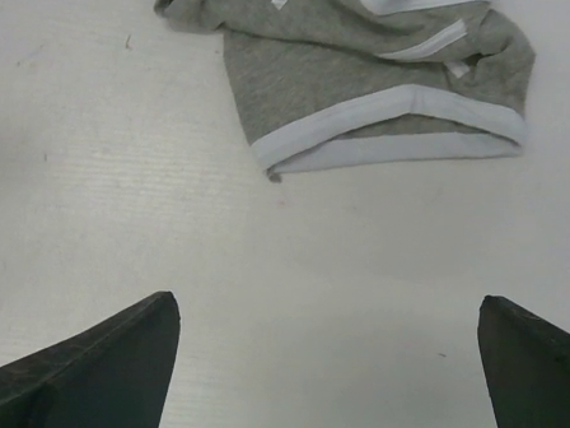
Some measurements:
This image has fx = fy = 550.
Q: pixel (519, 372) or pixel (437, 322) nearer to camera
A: Pixel (519, 372)
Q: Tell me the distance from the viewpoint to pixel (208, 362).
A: 34.7 cm
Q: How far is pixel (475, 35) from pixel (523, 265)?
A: 15.4 cm
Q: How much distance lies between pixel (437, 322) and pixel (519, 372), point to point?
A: 25.3 cm
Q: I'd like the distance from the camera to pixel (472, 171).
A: 36.3 cm
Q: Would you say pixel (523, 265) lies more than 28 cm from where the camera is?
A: Yes
